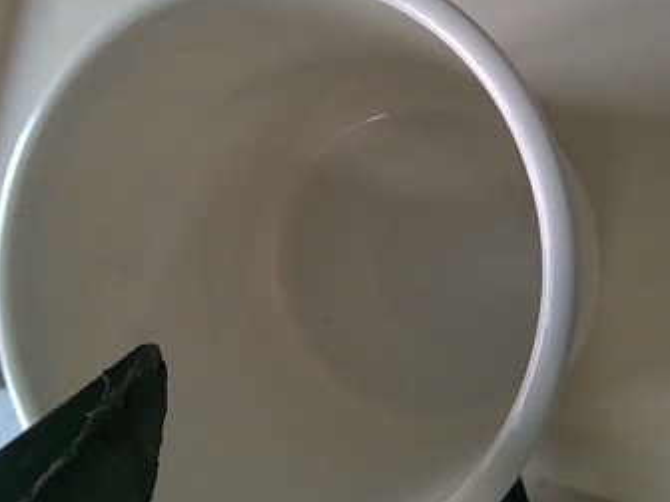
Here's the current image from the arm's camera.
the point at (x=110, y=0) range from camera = 0.24 metres
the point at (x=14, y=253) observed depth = 0.13 metres
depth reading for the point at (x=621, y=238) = 0.18 metres
